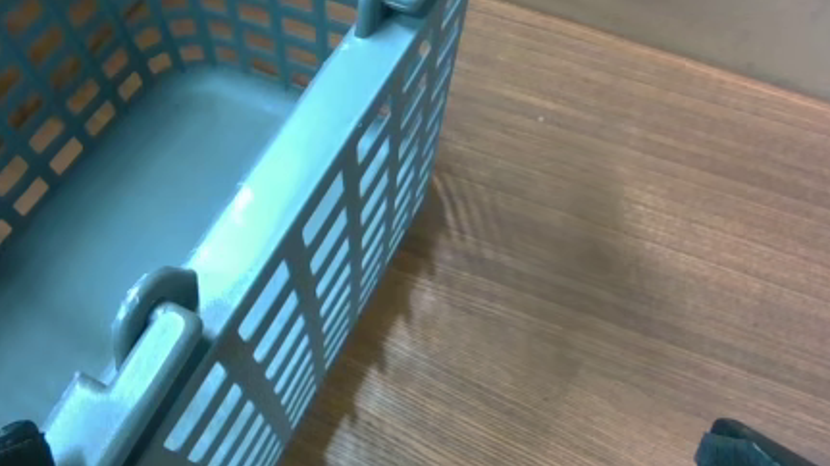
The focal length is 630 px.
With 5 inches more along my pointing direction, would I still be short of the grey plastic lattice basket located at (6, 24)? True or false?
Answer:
True.
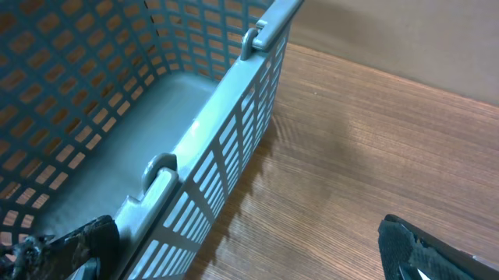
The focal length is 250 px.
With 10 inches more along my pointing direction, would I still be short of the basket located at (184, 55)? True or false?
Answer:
True.
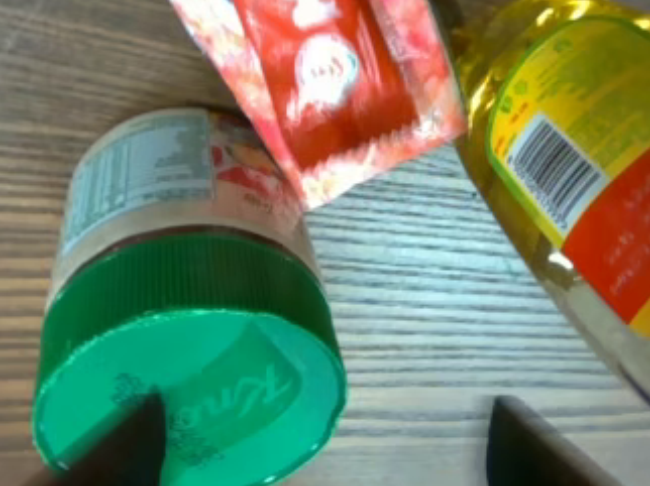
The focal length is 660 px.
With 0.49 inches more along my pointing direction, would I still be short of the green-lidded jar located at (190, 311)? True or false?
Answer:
True.
